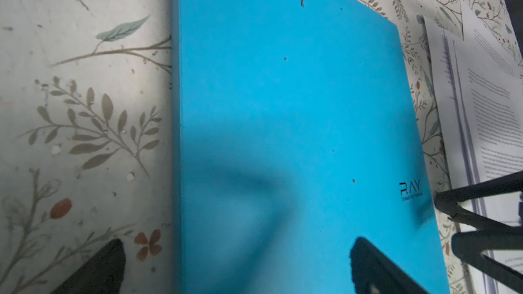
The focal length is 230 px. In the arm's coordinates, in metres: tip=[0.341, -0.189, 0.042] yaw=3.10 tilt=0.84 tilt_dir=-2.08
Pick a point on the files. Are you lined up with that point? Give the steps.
Files: at (491, 106)
Where the gripper would land if it went straight down: (227, 248)
Gap right in the picture ≈ 0.418 m
Gap up in the picture ≈ 0.123 m
Picture right, in the arm's axes = (cos(yaw), sin(yaw)) = (cos(3.10), sin(3.10)) = (-0.999, 0.042)
Picture up, in the arm's axes = (-sin(yaw), cos(yaw)) = (-0.042, -0.999)
Move = gap right × picture right + gap up × picture up = 0.418 × (-0.999, 0.042) + 0.123 × (-0.042, -0.999) = (-0.423, -0.105) m
New position = tip + move = (0.341, -0.189) + (-0.423, -0.105) = (-0.082, -0.294) m
Distance to move = √((-0.423)² + (-0.105)²) = 0.436 m
Lined up (within 0.02 m)? 0.436 ≥ 0.02, so no
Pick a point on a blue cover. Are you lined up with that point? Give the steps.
Blue cover: at (282, 109)
Where the gripper would land if it went straight down: (227, 248)
Gap right in the picture ≈ 0.031 m
Gap up in the picture ≈ 0.062 m
Picture right, in the arm's axes = (cos(yaw), sin(yaw)) = (cos(3.10), sin(3.10)) = (-0.999, 0.042)
Picture up, in the arm's axes = (-sin(yaw), cos(yaw)) = (-0.042, -0.999)
Move = gap right × picture right + gap up × picture up = 0.031 × (-0.999, 0.042) + 0.062 × (-0.042, -0.999) = (-0.034, -0.061) m
New position = tip + move = (0.341, -0.189) + (-0.034, -0.061) = (0.307, -0.250) m
Distance to move = √((-0.034)² + (-0.061)²) = 0.070 m
Lined up (within 0.02 m)? 0.070 ≥ 0.02, so no
